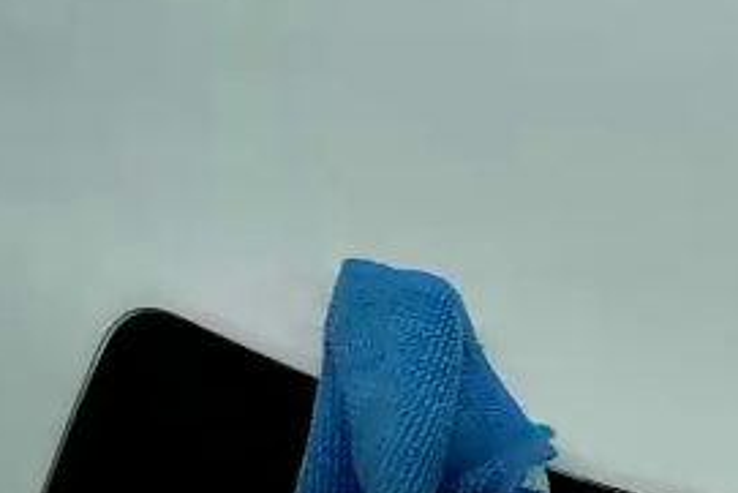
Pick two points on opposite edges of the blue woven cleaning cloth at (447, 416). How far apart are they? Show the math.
Actual size ≈ 4.8 cm
Edges: (320, 393), (548, 435)
Size in the image = √((548 − 320)² + (435 − 393)²) = 232 px
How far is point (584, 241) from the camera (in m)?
0.141
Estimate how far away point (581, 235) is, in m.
0.142
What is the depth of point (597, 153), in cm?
14.9
